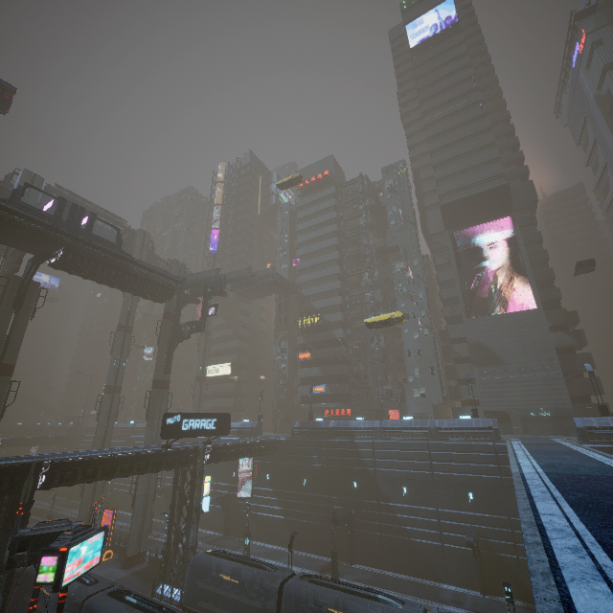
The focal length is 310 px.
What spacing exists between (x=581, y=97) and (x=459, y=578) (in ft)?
283

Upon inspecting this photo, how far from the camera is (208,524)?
141 ft

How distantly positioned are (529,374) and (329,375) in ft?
89.1

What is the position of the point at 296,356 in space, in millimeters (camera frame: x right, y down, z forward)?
(-1919, 9593, 58469)

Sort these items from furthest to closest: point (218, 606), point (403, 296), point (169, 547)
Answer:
point (403, 296) > point (169, 547) > point (218, 606)

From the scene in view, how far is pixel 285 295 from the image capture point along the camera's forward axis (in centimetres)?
6253

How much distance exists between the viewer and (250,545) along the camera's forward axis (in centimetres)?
3734

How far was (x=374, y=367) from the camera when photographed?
51562 millimetres

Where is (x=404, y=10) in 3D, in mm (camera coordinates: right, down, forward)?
(19299, -58273, 60250)

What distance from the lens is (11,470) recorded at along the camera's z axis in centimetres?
1838

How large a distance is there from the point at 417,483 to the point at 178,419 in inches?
964

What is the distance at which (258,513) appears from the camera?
39.4 meters

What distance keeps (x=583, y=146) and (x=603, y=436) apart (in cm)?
7179

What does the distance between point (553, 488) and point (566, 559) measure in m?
6.11

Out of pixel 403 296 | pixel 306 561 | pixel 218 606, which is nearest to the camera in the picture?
pixel 218 606

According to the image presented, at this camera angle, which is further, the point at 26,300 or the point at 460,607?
the point at 26,300

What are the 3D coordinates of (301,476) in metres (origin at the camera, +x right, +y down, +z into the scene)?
(-0.66, 21.15, 38.12)

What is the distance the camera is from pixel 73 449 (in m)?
65.8

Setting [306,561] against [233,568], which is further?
[306,561]

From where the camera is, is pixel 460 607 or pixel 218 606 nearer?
pixel 218 606

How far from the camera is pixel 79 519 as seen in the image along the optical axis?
37625mm

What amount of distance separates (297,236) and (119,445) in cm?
5466

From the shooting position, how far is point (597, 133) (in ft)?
194
